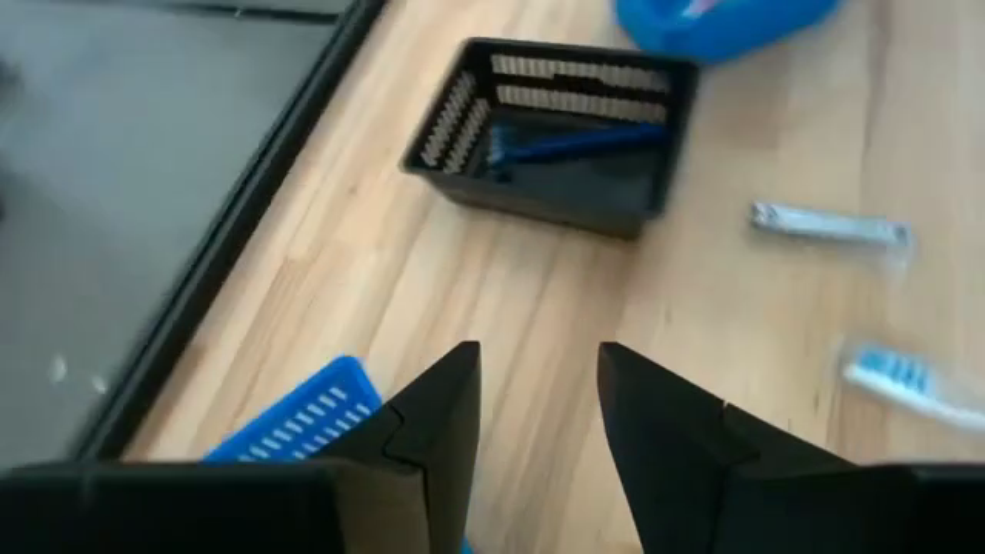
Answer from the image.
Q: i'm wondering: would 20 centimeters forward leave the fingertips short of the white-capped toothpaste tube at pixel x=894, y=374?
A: Nope.
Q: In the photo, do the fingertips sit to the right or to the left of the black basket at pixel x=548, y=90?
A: left
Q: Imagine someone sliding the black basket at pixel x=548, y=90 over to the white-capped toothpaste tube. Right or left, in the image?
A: right
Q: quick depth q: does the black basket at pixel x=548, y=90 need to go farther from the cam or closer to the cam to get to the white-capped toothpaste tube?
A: closer
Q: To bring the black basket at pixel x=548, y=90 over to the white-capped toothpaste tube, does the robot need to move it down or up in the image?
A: down
